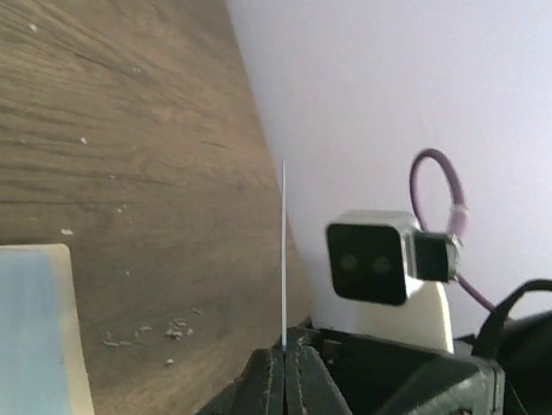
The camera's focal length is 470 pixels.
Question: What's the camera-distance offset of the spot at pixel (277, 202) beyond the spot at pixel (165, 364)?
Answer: 36.3 cm

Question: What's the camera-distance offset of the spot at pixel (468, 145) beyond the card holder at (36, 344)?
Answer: 45.5 cm

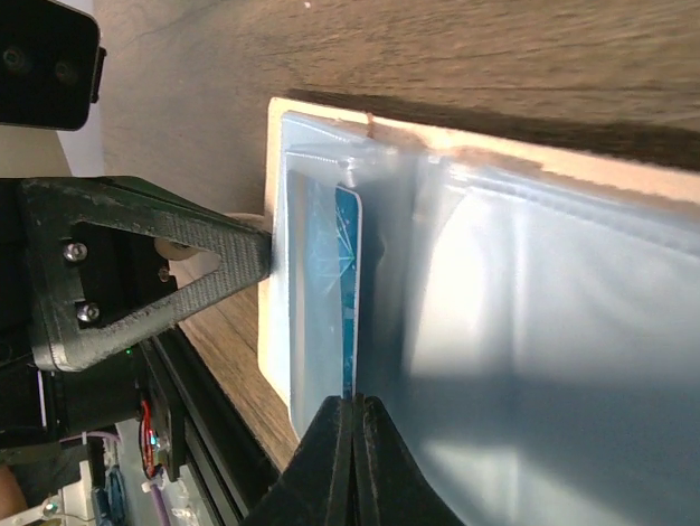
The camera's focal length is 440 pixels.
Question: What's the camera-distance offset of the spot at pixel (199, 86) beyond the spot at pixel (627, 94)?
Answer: 15.0 cm

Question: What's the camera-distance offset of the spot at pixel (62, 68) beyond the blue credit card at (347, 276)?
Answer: 5.1 cm

